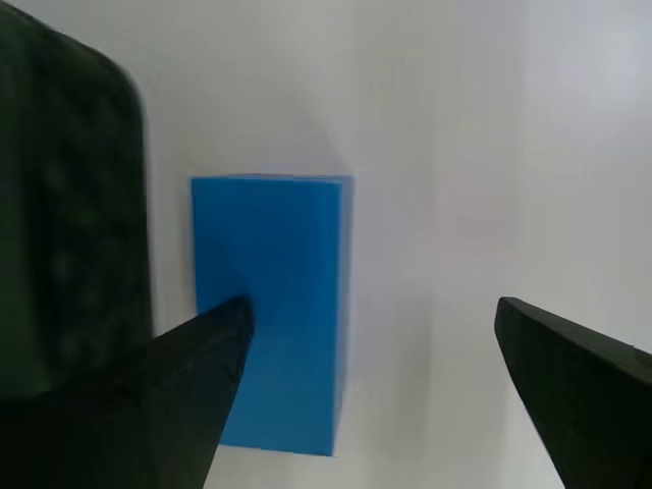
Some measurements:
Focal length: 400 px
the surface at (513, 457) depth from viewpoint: 13.3 centimeters
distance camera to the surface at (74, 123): 10.8 centimeters
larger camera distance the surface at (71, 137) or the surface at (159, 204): the surface at (159, 204)
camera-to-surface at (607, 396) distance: 6.2 centimeters
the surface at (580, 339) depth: 7.5 centimeters
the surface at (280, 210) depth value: 9.2 centimeters
